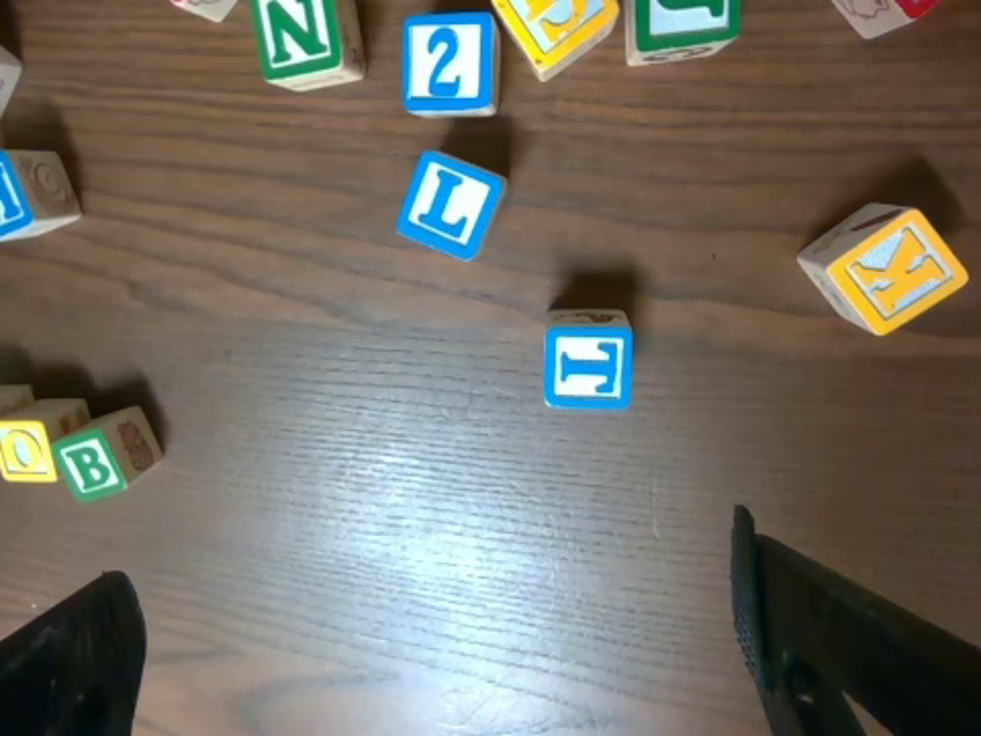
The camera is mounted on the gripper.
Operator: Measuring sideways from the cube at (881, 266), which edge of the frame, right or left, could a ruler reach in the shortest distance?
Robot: right
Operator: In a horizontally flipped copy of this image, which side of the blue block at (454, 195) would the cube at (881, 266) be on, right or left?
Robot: left
